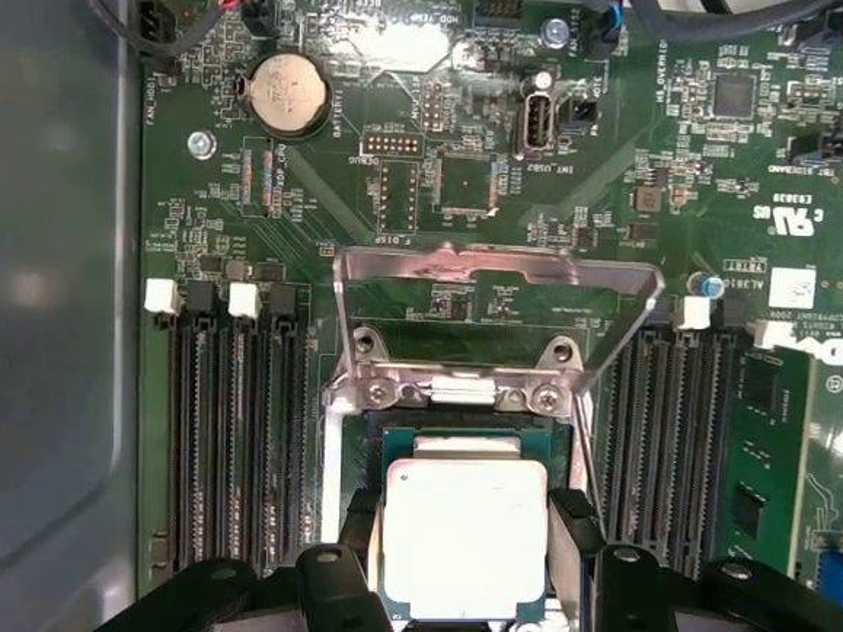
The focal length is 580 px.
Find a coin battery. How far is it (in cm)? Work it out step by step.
Location: (287, 95)
Edge pixels: (258, 60), (319, 129)
Apparent size = √((319 - 258)² + (129 - 60)²) = 92 px
Real size ≈ 2.3 cm
Depth = focal length · real size / apparent size = 580 · 2.3 / 92 = 14.5 cm
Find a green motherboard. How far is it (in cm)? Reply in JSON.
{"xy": [666, 152], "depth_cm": 16.2}
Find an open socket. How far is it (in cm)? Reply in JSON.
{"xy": [354, 460], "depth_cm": 16.4}
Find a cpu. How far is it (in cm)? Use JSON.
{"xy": [466, 529], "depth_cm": 15.0}
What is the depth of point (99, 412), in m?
0.147
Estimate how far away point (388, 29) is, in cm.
15.7
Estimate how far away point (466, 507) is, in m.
0.149
